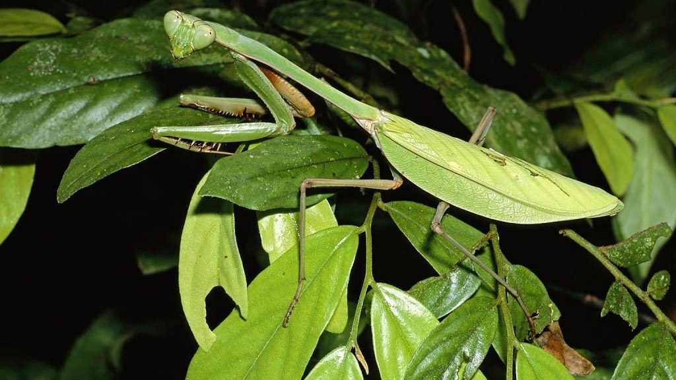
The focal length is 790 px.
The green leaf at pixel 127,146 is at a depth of 4.7 in.
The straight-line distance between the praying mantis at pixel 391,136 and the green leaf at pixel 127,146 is 1.8 in.
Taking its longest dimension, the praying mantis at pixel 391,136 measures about 3.2 in.
